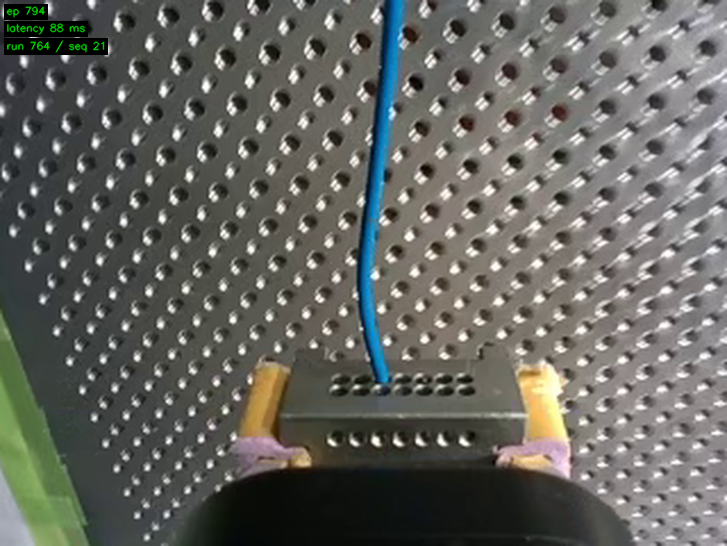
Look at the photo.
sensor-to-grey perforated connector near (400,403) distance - 11.4 centimetres
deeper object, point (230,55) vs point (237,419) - Point (237,419)
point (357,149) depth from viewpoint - 31.2 centimetres
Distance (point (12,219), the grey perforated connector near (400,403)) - 30.3 centimetres
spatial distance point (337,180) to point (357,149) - 2.0 centimetres
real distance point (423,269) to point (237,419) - 14.4 centimetres
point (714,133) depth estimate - 29.0 centimetres
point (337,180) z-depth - 32.4 centimetres
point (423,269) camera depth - 34.0 centimetres
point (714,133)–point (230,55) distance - 21.2 centimetres
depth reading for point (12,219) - 35.2 centimetres
